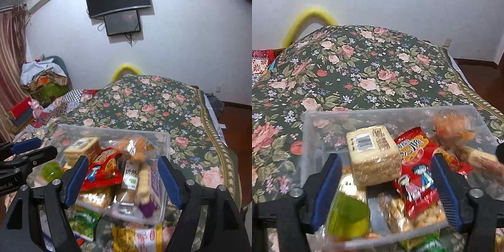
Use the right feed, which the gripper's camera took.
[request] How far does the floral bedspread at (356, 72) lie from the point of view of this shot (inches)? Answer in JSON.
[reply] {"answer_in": 19.9}
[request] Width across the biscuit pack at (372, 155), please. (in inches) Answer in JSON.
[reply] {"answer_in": 2.1}
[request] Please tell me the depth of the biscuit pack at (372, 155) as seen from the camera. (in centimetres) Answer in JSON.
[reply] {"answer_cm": 18.8}
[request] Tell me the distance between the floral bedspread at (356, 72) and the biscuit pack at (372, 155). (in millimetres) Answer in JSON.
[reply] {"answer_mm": 360}
